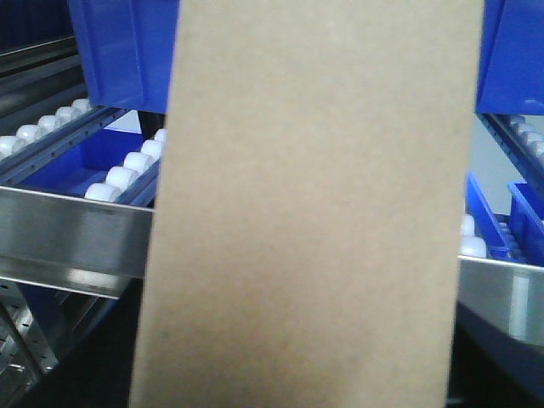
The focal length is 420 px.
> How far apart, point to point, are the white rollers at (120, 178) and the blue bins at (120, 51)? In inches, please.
8.0
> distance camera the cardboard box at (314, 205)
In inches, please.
3.0
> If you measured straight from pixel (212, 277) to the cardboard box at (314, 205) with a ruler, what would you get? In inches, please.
0.9
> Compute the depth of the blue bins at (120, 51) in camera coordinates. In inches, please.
21.0
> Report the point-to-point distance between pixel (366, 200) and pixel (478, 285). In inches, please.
10.5
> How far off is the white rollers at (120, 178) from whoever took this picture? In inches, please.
16.6
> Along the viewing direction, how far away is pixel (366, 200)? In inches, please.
3.0
